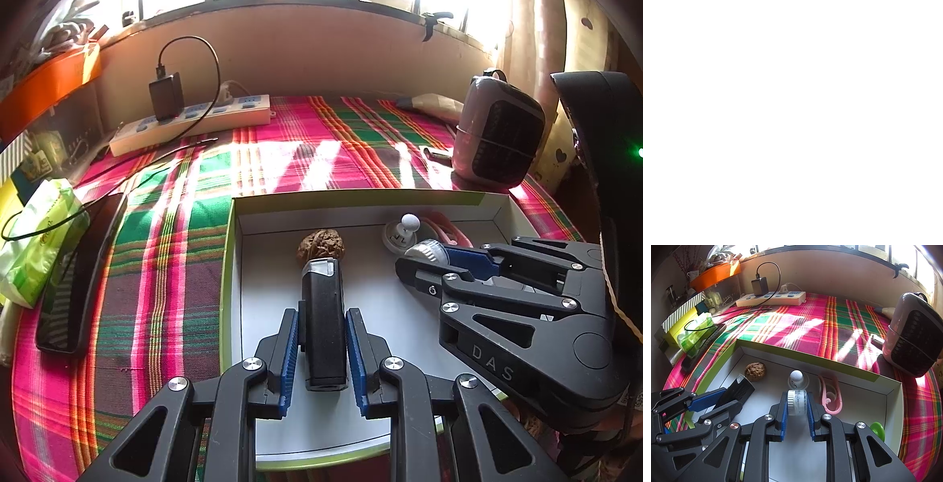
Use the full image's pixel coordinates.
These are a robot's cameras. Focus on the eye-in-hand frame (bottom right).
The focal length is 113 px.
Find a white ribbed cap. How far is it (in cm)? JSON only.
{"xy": [797, 402], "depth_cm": 10.1}
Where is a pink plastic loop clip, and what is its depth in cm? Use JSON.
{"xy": [831, 398], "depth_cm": 11.6}
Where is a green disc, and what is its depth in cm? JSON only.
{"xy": [878, 430], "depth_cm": 7.7}
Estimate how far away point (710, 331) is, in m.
0.250
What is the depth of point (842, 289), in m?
0.331
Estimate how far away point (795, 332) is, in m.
0.209
